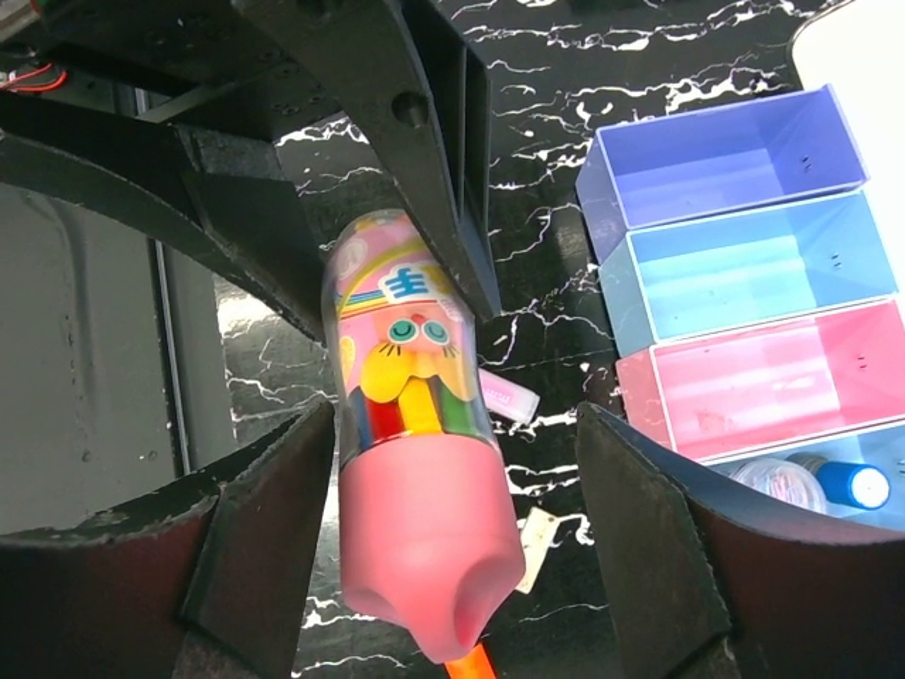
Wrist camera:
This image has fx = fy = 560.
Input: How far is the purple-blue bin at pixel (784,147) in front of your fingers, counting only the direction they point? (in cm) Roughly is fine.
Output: 30
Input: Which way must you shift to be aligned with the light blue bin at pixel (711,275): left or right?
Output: right
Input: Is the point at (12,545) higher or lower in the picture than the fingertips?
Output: lower
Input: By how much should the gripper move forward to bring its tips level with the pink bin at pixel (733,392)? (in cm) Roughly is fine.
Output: 15
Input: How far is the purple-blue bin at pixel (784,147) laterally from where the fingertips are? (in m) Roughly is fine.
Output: 0.25 right
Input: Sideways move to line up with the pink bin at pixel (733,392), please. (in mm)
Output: 205 right
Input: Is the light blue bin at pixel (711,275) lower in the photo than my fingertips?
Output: no
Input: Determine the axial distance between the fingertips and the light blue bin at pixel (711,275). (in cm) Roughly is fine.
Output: 23
